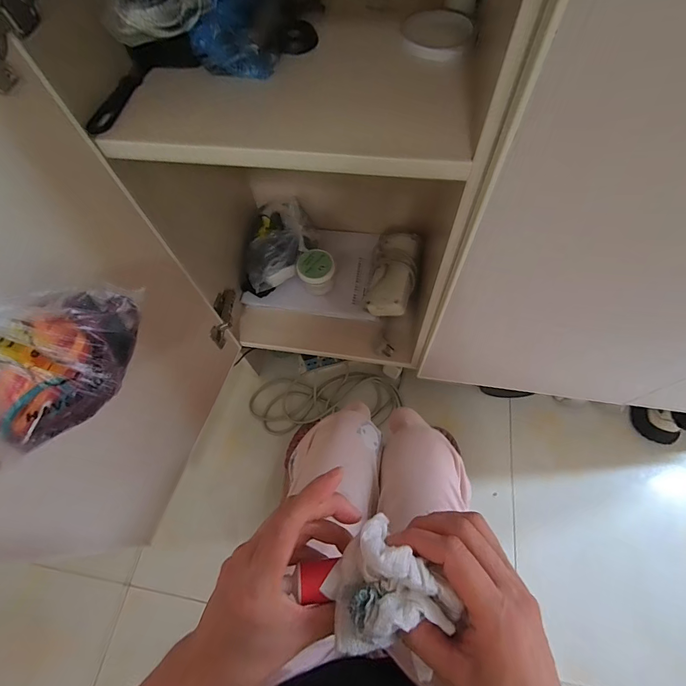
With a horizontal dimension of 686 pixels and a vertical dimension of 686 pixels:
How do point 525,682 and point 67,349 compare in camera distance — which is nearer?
point 525,682

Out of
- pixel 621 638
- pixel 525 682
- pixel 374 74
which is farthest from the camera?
pixel 621 638

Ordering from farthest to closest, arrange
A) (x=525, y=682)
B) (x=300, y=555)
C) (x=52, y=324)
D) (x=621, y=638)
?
(x=621, y=638), (x=52, y=324), (x=300, y=555), (x=525, y=682)

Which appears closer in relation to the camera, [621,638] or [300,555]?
[300,555]

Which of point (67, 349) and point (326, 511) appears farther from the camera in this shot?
point (67, 349)

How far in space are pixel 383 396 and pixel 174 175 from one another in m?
0.643

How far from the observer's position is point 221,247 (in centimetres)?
68.6

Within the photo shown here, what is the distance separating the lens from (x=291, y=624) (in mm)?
208

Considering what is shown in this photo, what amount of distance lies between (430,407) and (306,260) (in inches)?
18.38

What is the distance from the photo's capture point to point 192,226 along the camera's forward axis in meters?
0.608

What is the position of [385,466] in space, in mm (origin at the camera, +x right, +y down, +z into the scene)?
(53, 153, 446)

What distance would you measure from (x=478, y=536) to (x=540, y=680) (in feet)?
0.228

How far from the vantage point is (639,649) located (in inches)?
27.63

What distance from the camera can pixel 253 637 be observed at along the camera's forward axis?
198 millimetres

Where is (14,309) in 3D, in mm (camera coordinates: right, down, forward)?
(-259, -27, 283)

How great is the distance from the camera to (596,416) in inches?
33.29

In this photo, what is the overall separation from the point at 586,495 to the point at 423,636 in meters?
0.810

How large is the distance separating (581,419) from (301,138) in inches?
33.69

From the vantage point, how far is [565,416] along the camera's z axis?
0.858 meters

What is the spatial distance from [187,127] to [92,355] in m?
0.270

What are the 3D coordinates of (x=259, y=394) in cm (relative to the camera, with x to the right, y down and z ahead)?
(-21.5, 13.3, 92.7)

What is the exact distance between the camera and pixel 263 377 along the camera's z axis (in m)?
0.944

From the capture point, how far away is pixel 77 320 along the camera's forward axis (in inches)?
12.07
